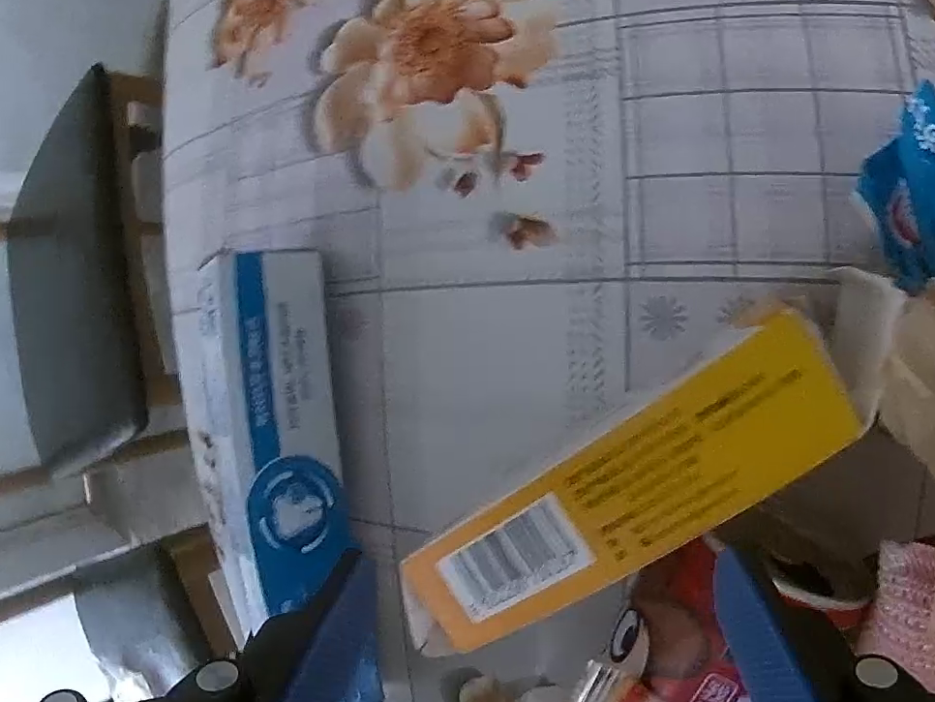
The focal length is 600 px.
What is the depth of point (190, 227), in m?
0.280
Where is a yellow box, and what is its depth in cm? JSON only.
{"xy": [634, 474], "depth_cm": 12.9}
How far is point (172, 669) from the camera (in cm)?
46.6
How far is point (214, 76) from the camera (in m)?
0.263
